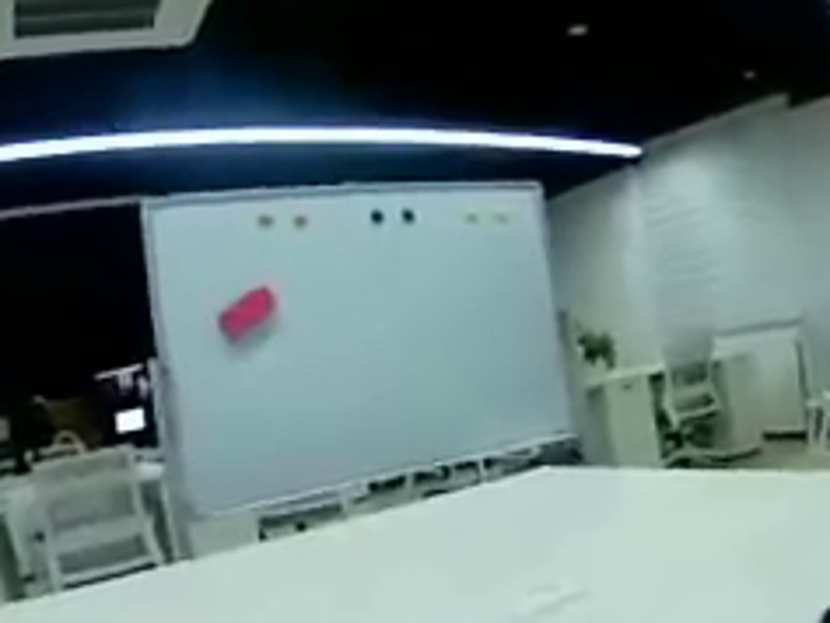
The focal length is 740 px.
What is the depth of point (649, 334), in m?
6.218
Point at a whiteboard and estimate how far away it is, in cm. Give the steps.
Location: (400, 351)
Edges: (335, 190), (375, 474)
Apparent span = √((375 − 335)² + (474 − 190)²) = 287 px
Actual span ≈ 57.6 cm
Distance from the camera = focal length × actual span / apparent span = 740 × 57.6 / 287 = 148.5 cm
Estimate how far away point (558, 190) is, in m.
6.845
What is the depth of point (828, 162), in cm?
487.6
